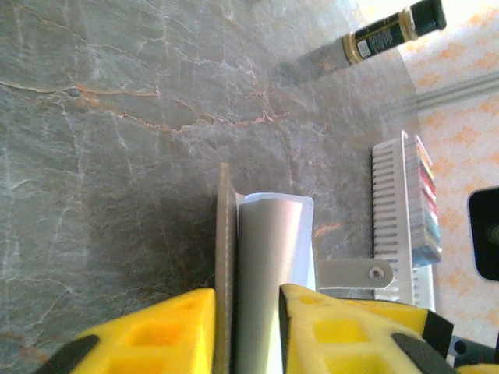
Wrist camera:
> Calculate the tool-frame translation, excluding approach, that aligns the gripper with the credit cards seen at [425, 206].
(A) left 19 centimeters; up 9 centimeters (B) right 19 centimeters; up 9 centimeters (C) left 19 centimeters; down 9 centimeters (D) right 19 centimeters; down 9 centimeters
(D)
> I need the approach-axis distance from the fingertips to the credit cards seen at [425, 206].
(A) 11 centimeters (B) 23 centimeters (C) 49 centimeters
(B)
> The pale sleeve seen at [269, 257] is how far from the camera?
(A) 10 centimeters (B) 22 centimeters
(A)
